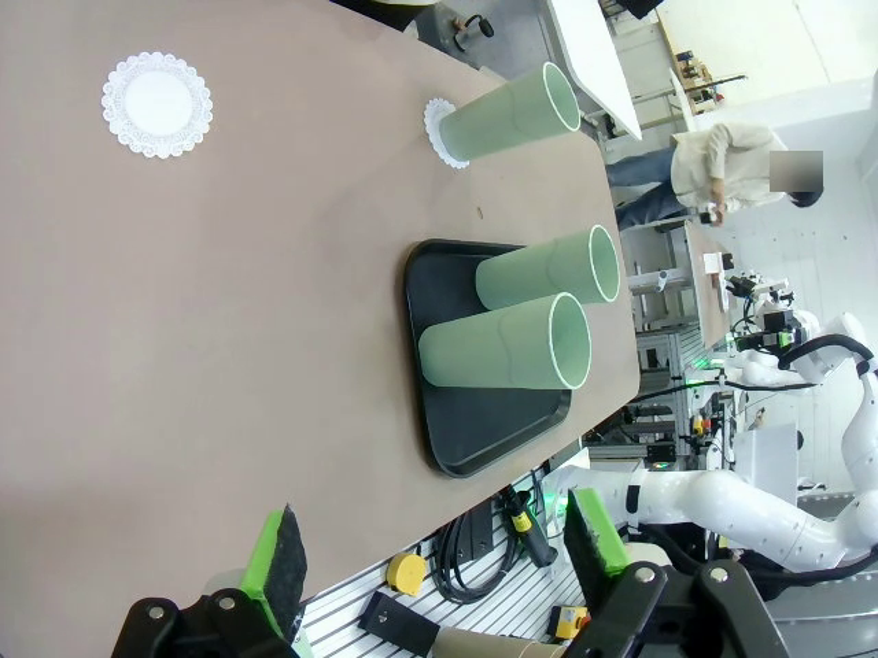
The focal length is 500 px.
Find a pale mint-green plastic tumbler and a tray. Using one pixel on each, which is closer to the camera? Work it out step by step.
Pale mint-green plastic tumbler: at (531, 343), depth ≈ 40.9 cm
Tray: at (473, 425), depth ≈ 56.9 cm
Compare the depths: 40.9 < 56.9
Answer: pale mint-green plastic tumbler
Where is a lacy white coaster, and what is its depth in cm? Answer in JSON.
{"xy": [157, 103], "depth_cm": 31.3}
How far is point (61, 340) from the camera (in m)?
0.25
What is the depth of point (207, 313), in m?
0.34
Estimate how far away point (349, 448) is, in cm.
43.0
